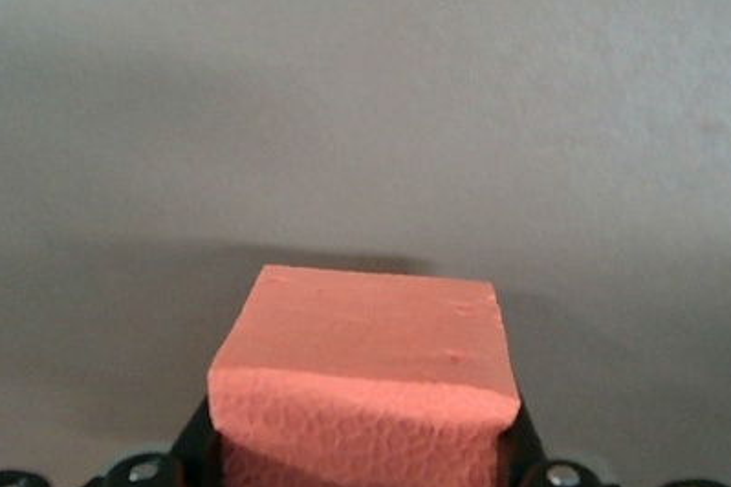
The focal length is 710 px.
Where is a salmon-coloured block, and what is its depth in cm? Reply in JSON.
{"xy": [363, 390], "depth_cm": 12.7}
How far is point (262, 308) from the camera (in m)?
0.15
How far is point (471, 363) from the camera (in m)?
0.14
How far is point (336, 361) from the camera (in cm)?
13.3
